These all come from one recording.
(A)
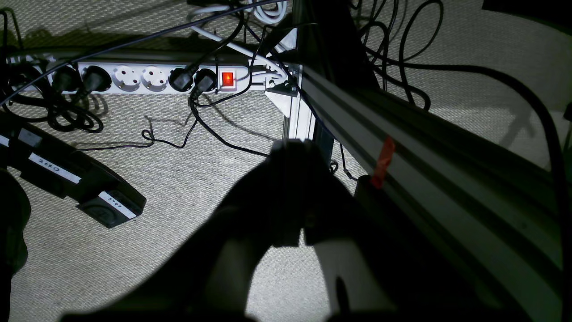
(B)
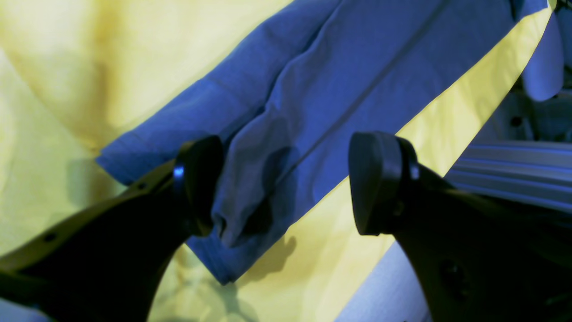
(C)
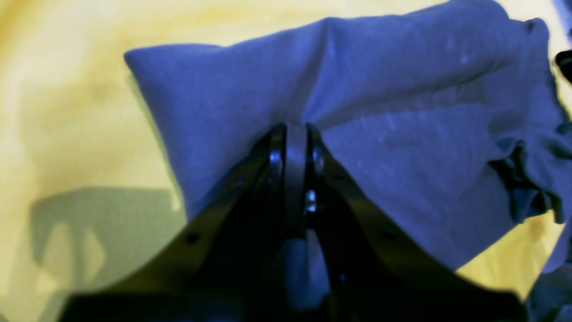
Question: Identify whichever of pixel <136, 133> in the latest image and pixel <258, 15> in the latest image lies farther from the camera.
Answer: pixel <258, 15> in the latest image

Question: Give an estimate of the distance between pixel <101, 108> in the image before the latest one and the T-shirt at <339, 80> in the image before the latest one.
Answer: 16.5 cm

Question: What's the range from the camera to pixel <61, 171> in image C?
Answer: 8.0 cm

